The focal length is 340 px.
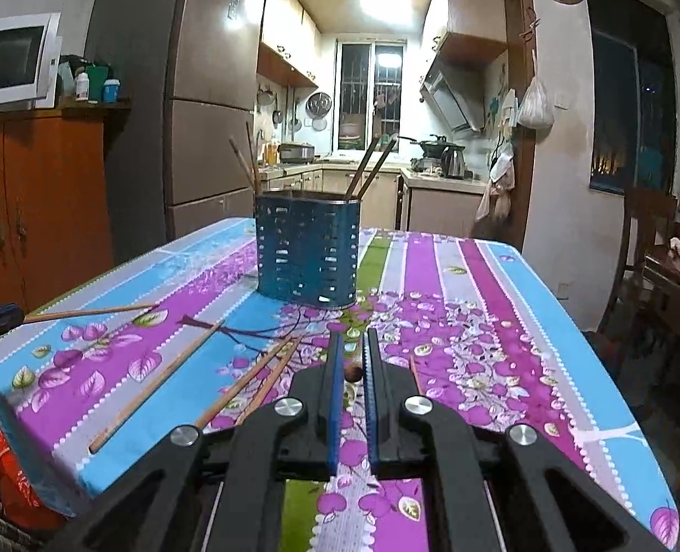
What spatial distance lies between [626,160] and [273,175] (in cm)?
212.5

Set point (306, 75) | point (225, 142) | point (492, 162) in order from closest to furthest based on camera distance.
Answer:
point (225, 142) → point (492, 162) → point (306, 75)

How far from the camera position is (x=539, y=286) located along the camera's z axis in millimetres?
524

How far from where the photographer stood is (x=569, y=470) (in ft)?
0.16

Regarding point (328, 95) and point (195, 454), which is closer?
point (195, 454)

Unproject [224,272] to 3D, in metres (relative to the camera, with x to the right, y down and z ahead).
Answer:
(-0.194, -0.005, 0.541)

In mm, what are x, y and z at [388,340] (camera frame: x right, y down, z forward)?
(55, 74, 375)

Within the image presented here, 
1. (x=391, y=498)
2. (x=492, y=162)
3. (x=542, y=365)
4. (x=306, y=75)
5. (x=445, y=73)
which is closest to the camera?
(x=391, y=498)

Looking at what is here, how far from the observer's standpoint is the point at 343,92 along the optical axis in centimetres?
338.5

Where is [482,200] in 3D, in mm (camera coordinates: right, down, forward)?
(748, -391, 1619)

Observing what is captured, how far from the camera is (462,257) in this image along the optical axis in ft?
2.16

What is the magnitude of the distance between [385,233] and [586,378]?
592mm

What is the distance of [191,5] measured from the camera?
759 millimetres

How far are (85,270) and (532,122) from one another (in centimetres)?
189.3

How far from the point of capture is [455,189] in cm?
171.4

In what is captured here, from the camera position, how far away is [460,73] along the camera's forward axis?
200.8cm

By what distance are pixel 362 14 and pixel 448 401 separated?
11.335 ft

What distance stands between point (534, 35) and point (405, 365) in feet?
5.59

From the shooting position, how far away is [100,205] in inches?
36.06

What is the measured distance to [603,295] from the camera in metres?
1.51

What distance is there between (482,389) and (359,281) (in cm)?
28.6

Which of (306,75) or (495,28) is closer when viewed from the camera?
(495,28)

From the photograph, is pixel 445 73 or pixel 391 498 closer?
pixel 391 498
